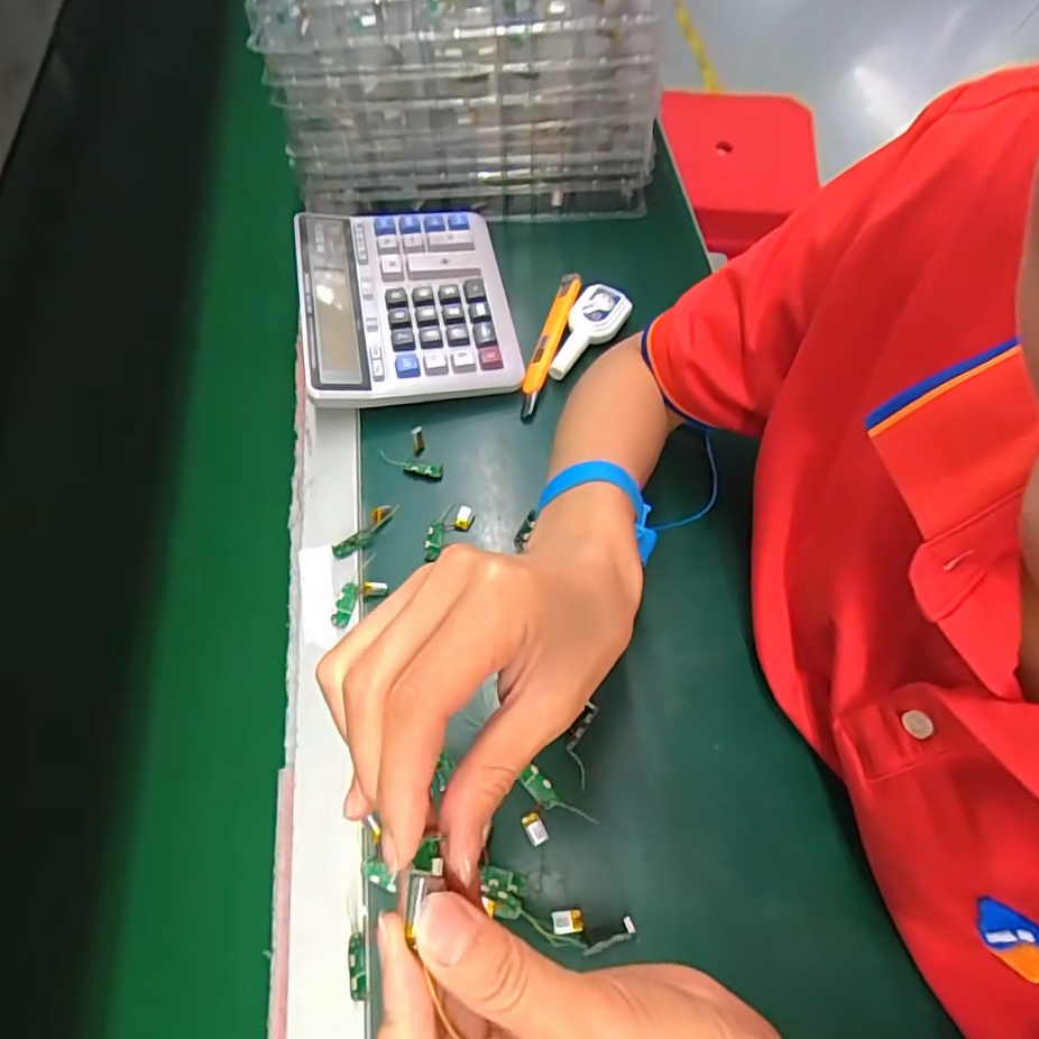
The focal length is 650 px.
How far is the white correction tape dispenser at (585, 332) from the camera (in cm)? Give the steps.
Edge pixels: (616, 289), (553, 379)
Real size across the line of sight ≈ 8.6 cm
Size in pixels = √((616 - 553)² + (379 - 289)²) = 110 px
Distance = focal length × real size / size in pixels = 650 × 8.6 / 110 = 50.8 cm
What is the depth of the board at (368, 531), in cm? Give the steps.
Edge pixels: (337, 558), (394, 507)
Real size across the line of sight ≈ 5.2 cm
Size in pixels = √((394 - 337)² + (558 - 507)²) = 76 px
Distance = focal length × real size / size in pixels = 650 × 5.2 / 76 = 44.5 cm
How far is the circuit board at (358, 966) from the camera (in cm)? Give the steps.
Edge pixels: (356, 931), (359, 1001)
Real size across the line of sight ≈ 3.5 cm
Size in pixels = √((359 - 356)² + (1001 - 931)²) = 70 px
Distance = focal length × real size / size in pixels = 650 × 3.5 / 70 = 32.5 cm
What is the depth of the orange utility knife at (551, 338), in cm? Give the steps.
Edge pixels: (577, 273), (521, 418)
Real size across the line of sight ≈ 12.1 cm
Size in pixels = √((577 - 521)² + (418 - 273)²) = 155 px
Distance = focal length × real size / size in pixels = 650 × 12.1 / 155 = 50.7 cm
